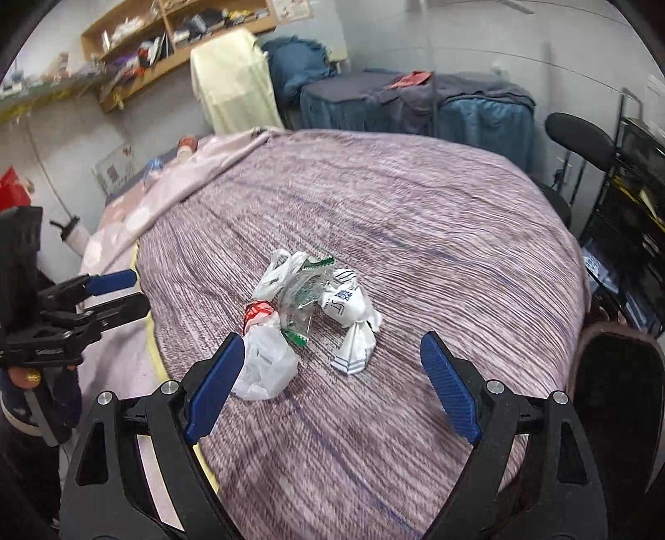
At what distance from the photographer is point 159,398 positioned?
0.064m

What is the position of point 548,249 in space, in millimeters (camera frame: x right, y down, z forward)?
(182, -17, 160)

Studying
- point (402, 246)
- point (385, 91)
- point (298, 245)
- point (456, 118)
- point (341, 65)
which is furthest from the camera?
point (341, 65)

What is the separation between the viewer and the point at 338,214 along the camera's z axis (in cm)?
27.3

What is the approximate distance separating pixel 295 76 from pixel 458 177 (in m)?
2.167

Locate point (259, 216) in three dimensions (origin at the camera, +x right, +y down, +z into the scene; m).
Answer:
(-0.096, -0.068, 0.316)

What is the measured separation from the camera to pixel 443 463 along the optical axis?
0.094 metres

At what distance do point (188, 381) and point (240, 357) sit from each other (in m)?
0.033

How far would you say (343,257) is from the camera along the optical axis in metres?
0.248

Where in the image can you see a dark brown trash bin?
(619,374)

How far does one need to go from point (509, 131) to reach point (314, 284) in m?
0.881

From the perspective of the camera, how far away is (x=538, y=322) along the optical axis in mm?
128

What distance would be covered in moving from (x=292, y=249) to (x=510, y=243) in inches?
8.49

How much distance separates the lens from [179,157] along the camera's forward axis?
797 mm

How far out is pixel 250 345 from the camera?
19.4 cm

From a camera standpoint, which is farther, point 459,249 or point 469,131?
point 469,131

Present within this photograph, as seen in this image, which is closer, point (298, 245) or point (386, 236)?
point (386, 236)

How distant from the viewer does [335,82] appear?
1.489 meters
